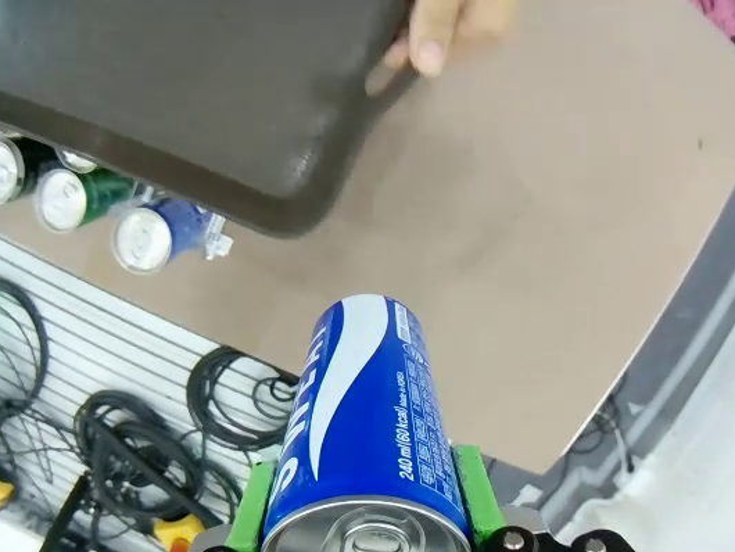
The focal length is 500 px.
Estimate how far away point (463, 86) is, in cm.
44.6
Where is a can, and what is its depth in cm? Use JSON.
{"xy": [368, 530], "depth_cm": 10.4}
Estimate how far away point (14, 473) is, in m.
0.709
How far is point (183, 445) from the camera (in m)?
0.709
